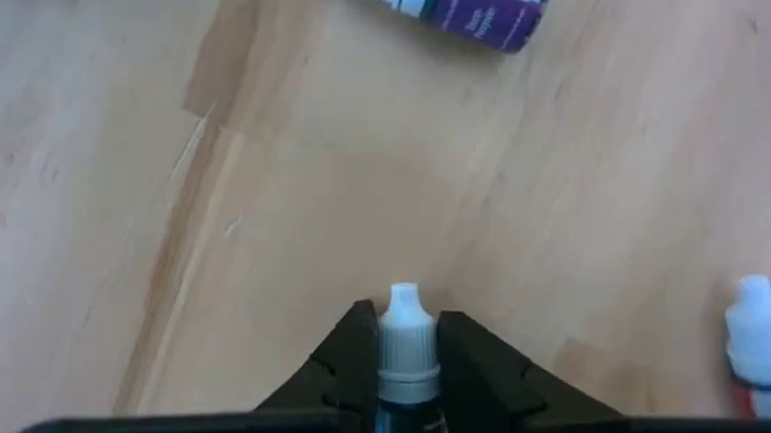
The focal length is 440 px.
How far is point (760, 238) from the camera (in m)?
0.106
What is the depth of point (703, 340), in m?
0.109
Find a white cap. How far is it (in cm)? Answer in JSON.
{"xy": [409, 340], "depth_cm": 9.0}
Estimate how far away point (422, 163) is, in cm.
9.7
